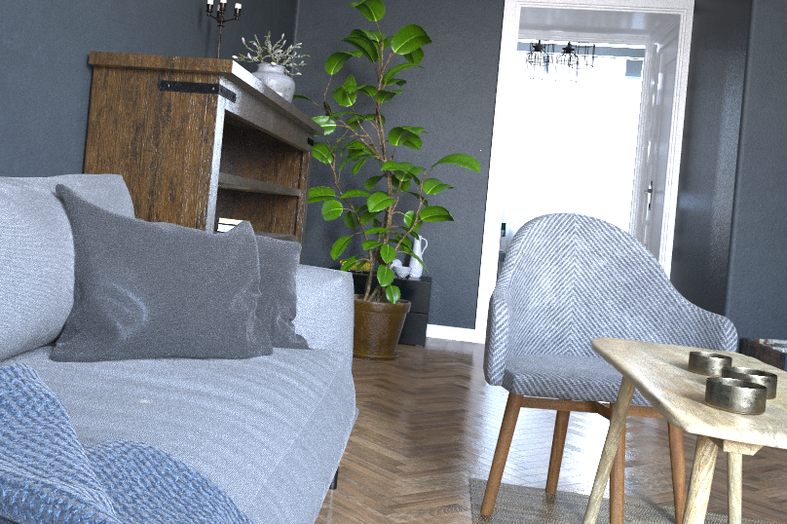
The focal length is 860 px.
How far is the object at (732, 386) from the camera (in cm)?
126.0
